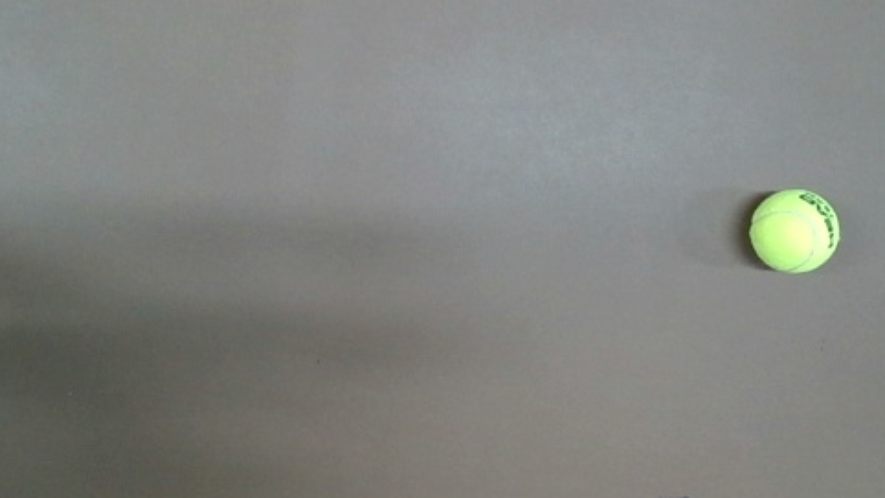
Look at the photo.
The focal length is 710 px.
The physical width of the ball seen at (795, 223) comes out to 0.067 meters.
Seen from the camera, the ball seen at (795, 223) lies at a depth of 0.549 meters.
